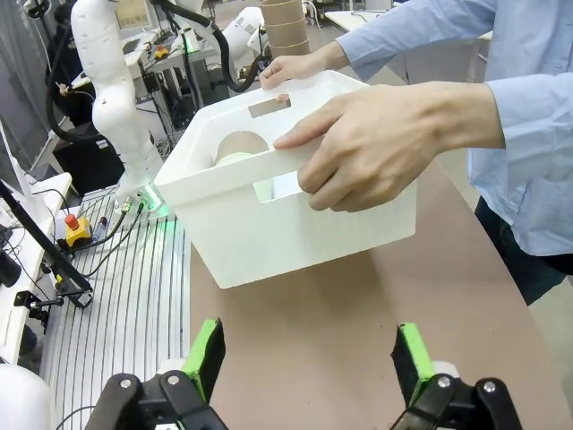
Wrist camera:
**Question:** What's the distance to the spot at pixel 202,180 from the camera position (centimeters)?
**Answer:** 31.5 cm

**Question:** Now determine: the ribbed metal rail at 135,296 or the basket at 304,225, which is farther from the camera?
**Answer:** the ribbed metal rail

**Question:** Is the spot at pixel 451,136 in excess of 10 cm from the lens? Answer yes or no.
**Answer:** yes

